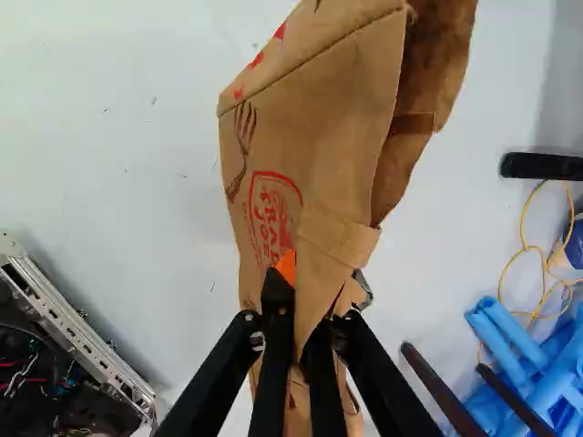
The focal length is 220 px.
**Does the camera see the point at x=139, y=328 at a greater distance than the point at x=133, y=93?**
Yes

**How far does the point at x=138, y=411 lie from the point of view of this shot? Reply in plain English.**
The scene depth at the point at x=138, y=411 is 0.500 m.

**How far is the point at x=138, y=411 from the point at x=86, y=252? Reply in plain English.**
A string stretched from the point at x=138, y=411 to the point at x=86, y=252 would measure 0.390 m.

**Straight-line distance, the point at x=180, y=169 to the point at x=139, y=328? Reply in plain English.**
The segment joining the point at x=180, y=169 and the point at x=139, y=328 has a length of 0.412 m.

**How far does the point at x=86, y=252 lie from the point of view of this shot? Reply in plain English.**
The estimated depth of the point at x=86, y=252 from the camera is 0.477 m.

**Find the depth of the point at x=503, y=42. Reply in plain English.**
Relative to the camera, the point at x=503, y=42 sits at a depth of 0.506 m.

